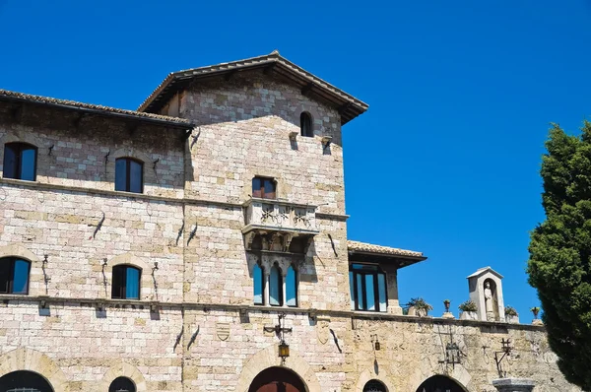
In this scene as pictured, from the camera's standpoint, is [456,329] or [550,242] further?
[456,329]

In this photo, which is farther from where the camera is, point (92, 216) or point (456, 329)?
point (456, 329)

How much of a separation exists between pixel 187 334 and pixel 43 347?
14.9 feet

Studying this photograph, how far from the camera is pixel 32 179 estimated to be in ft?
84.2

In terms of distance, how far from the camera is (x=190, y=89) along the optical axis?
2886 centimetres

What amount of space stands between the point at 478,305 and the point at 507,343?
6.09 ft

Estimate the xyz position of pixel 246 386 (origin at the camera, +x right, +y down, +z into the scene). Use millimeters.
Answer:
(-1612, 6302, 26781)

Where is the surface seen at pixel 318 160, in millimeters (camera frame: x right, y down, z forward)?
(881, -1368, 30812)

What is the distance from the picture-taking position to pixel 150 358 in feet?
83.9

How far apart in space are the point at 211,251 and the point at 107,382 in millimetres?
5496

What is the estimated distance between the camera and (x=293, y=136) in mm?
30344

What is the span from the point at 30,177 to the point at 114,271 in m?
3.99

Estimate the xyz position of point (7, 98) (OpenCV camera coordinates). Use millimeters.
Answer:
(-8810, -2997, 24766)

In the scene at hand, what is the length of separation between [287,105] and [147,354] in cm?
1087

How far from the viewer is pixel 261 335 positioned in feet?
90.4

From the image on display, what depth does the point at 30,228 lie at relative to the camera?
24953mm

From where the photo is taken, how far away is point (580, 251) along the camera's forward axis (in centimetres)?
2503

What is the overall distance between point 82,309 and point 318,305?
8.40 meters

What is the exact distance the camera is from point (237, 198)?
28594 millimetres

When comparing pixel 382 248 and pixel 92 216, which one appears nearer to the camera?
pixel 92 216

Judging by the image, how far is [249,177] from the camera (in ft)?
95.4
